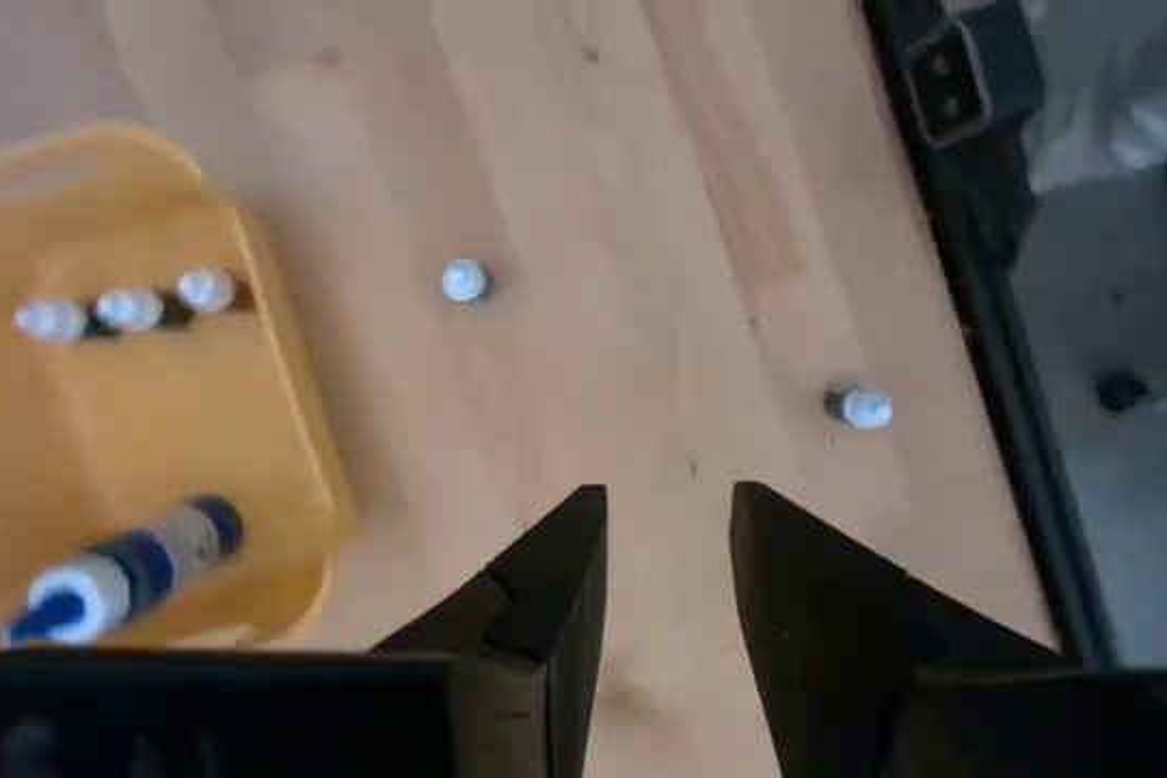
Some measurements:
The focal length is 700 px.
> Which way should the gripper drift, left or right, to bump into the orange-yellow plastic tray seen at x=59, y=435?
left
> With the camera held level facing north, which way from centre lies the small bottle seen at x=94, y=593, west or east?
west
